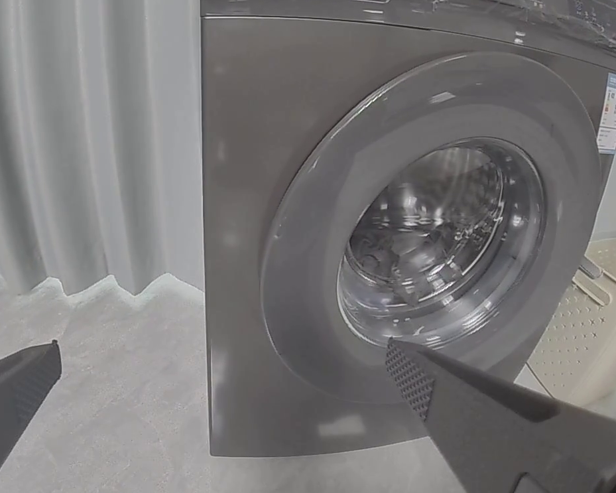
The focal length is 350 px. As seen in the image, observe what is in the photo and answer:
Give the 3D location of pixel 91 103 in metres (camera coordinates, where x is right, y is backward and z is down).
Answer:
(-0.511, -0.667, -0.335)

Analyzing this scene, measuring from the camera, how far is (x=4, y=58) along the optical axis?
1.787 ft

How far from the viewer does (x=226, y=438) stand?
0.571 metres

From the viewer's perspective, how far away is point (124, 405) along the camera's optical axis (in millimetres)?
661

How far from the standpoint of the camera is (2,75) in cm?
56.5

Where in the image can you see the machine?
[402, 196]

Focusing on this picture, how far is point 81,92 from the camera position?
67.7cm

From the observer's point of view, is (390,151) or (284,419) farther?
(284,419)

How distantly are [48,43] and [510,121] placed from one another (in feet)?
3.006

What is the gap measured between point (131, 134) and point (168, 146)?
0.099m

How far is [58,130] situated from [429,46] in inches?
32.80

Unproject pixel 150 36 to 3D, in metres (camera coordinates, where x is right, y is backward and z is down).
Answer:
(-0.346, -0.639, -0.482)

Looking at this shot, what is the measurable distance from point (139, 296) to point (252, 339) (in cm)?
67.3

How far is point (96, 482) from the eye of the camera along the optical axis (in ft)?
1.663

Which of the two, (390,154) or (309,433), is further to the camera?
(309,433)

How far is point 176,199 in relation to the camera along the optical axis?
85.6cm

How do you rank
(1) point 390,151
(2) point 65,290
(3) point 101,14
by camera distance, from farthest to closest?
(2) point 65,290, (3) point 101,14, (1) point 390,151

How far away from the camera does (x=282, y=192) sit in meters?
0.346
